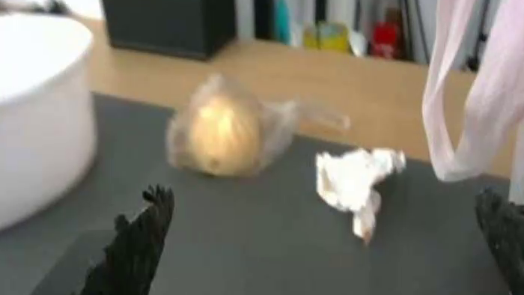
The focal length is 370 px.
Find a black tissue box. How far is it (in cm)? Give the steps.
Pixel: (167, 7)
Edges: (103, 10), (236, 12)
Size in pixels = √((236 - 103)² + (12 - 10)²) = 133 px
Physical size ≈ 23.0 cm
Depth = focal length × physical size / size in pixels = 370 × 23.0 / 133 = 64.0 cm
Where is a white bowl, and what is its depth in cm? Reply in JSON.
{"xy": [2, 119], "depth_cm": 27.6}
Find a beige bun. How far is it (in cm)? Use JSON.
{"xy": [222, 130], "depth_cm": 36.2}
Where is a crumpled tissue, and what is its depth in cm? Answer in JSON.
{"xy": [353, 182], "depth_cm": 31.9}
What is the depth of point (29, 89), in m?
0.282
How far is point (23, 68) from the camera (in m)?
0.423
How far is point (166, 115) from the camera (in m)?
0.470
